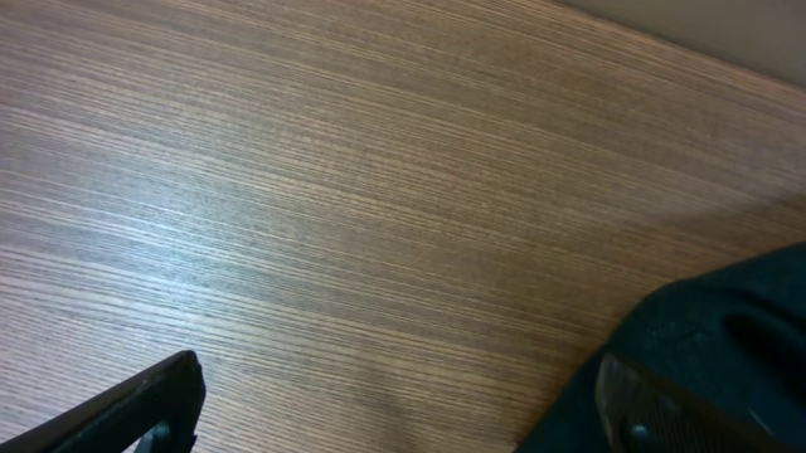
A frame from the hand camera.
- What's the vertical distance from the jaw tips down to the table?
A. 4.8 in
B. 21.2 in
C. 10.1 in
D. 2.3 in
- A
